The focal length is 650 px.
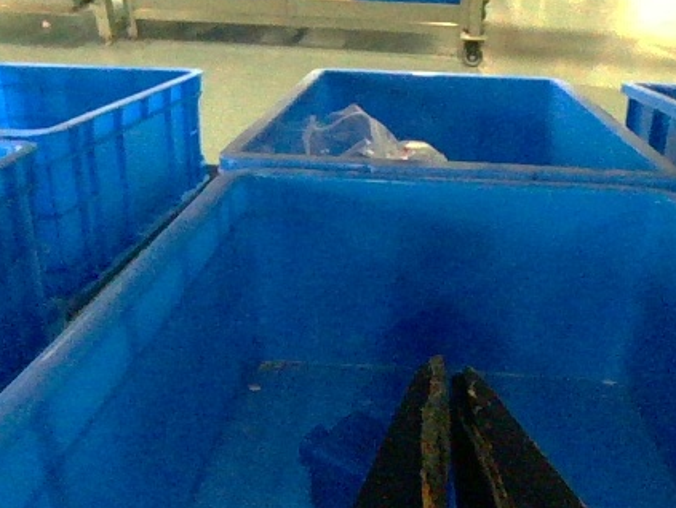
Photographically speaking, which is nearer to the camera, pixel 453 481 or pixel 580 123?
pixel 453 481

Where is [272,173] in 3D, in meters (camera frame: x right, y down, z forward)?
(-0.046, -0.058, 0.465)

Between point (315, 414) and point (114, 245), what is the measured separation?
34.8cm

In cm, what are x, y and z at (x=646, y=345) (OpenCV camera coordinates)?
(21.7, 6.5, 43.6)

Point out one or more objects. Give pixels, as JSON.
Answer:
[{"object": "bin", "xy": [536, 269]}]

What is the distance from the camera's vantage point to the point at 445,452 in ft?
0.254

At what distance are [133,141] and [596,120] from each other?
1.646 feet

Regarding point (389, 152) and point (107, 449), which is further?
point (389, 152)

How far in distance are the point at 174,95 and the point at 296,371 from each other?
484mm

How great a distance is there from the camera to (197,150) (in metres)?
0.945

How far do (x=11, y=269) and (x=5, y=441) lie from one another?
0.328 metres

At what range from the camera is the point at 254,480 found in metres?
0.407

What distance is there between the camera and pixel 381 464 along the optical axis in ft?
0.252

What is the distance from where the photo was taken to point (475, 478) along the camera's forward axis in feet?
0.257

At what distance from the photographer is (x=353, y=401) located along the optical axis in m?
0.471

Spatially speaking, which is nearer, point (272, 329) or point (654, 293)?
point (654, 293)

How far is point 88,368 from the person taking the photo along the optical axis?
10.09 inches

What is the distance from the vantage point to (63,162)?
59.2 centimetres
